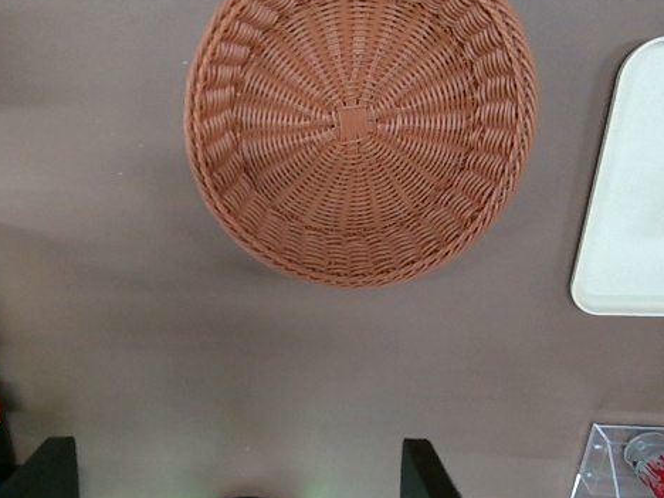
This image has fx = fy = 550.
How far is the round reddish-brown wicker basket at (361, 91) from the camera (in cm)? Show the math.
Real size ≈ 28.7 cm
Edges: (186, 108), (535, 108)
Size in pixels = 535 - 186 = 349 px
Depth = focal length * real size / size in pixels = 550 * 28.7 / 349 = 45.2 cm
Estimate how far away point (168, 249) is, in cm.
57.4
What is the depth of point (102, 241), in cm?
57.4
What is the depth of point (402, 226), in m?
0.533
